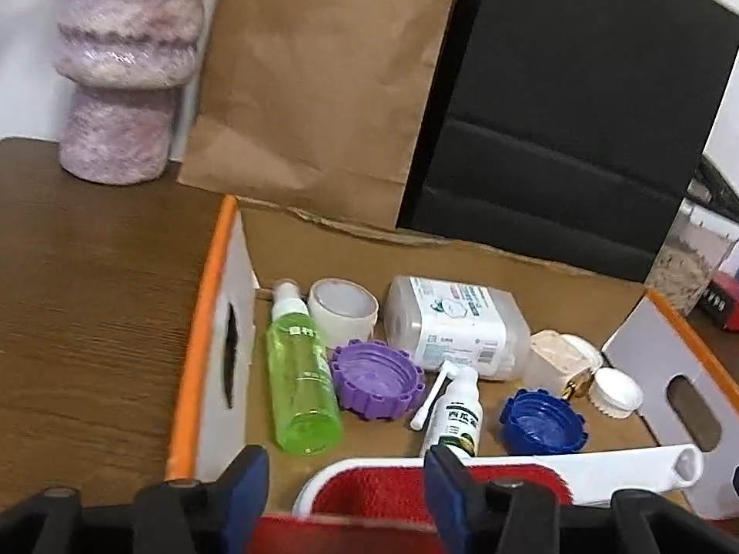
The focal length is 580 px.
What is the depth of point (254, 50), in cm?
47.2
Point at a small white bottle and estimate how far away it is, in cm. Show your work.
Pixel: (456, 419)
Opposite edges: (434, 408), (482, 417)
Apparent span = √((482 - 434)² + (417 - 408)²) = 49 px
Real span ≈ 2.7 cm
Distance from the camera = focal length × real span / apparent span = 580 × 2.7 / 49 = 32.0 cm
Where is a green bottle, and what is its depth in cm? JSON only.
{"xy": [306, 426], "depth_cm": 27.0}
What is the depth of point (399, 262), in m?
0.385
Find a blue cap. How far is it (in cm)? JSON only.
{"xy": [537, 422], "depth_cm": 32.1}
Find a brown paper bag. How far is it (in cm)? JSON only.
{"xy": [328, 27], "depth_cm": 45.4}
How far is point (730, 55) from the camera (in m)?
0.404
